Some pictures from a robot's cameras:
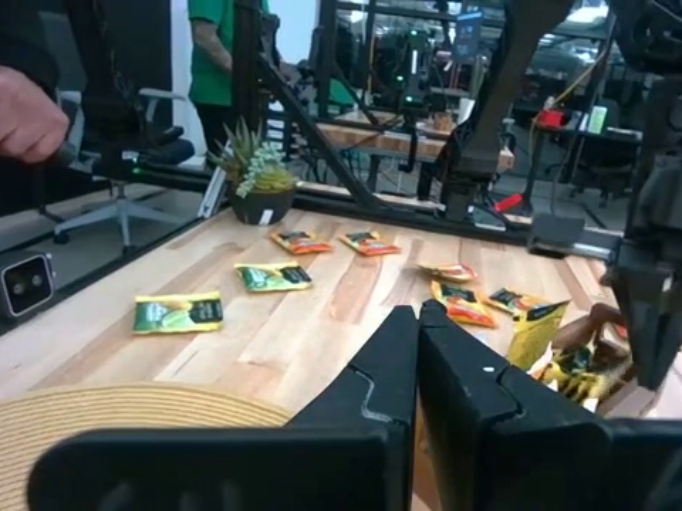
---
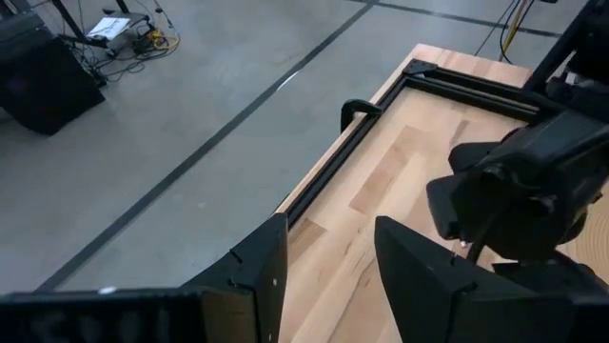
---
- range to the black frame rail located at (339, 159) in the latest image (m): 0.553
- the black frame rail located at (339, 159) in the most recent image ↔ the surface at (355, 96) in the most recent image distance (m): 1.622
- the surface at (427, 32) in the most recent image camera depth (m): 2.488
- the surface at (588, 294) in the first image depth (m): 0.577
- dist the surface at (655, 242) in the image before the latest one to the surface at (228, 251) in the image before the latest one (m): 0.465
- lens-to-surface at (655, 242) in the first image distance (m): 0.275
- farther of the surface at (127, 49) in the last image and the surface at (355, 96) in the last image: surface at (127, 49) in the last image
